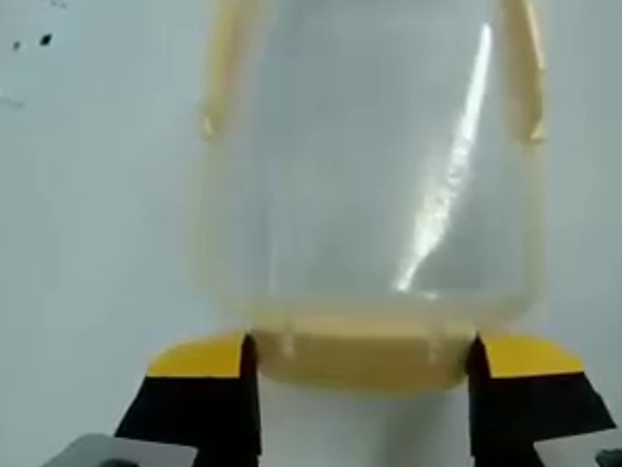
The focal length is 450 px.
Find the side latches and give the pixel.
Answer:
(524, 53)

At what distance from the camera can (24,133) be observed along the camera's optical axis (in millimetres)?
245

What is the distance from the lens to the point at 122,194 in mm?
223

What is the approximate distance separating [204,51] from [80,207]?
0.113 metres

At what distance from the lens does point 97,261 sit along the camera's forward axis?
0.217 m

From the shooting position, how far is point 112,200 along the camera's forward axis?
0.223 metres

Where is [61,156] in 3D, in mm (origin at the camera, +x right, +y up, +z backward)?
(-149, 37, -235)

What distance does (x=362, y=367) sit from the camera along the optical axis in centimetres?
12.6

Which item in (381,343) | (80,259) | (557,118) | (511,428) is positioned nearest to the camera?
(511,428)

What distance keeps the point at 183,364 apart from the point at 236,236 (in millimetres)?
112

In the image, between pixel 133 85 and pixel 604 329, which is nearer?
pixel 604 329

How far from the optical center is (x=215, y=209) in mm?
209

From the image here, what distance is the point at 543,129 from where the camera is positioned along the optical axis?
0.629 feet

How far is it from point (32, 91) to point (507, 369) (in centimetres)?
30.8

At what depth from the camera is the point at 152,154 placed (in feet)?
0.737

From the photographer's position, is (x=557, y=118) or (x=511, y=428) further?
(x=557, y=118)

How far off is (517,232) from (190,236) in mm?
151

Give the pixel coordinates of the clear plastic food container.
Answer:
(370,127)

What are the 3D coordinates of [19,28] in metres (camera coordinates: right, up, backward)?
(-0.236, 0.142, -0.270)
